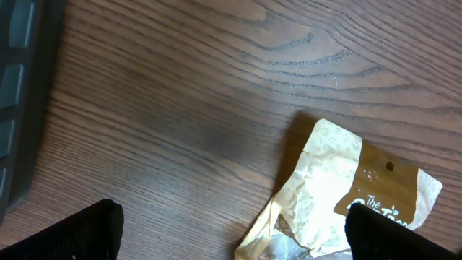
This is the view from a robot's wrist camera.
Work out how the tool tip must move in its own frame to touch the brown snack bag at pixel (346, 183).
Right by 3.4 in, down by 1.5 in, forward by 2.7 in.
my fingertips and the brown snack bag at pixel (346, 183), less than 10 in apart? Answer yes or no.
Yes.
